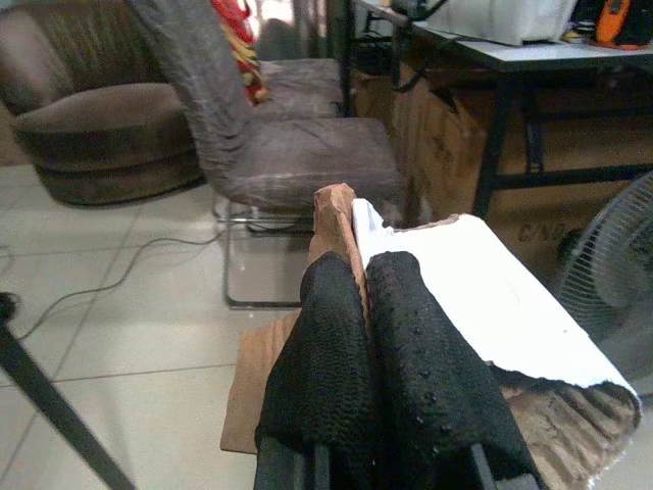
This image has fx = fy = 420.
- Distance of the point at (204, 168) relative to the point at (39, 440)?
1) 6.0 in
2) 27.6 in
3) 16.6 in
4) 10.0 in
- 2
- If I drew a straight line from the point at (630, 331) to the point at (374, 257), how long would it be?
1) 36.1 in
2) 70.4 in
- 1
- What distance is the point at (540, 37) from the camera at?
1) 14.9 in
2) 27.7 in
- 2
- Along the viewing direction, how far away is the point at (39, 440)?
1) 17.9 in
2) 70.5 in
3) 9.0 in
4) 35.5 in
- 4
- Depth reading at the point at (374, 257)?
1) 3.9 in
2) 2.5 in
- 1
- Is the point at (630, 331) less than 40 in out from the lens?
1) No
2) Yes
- 2
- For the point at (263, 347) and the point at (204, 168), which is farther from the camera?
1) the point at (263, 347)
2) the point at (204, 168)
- 2
